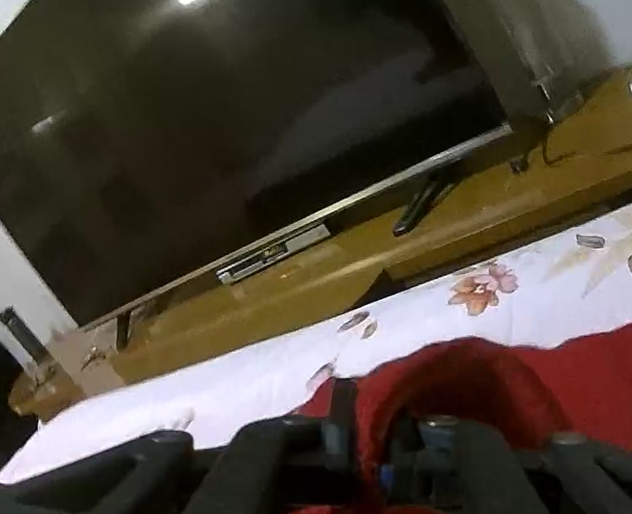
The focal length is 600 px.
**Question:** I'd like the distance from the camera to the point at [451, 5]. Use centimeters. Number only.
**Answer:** 103.0

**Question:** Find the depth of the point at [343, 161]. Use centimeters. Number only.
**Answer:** 101.5

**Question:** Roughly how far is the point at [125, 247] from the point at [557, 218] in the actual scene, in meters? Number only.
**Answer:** 0.927

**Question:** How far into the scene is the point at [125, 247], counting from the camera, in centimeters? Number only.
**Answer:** 129.0

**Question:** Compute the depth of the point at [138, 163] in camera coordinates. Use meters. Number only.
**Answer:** 1.152

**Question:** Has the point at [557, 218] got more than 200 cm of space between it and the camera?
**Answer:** no

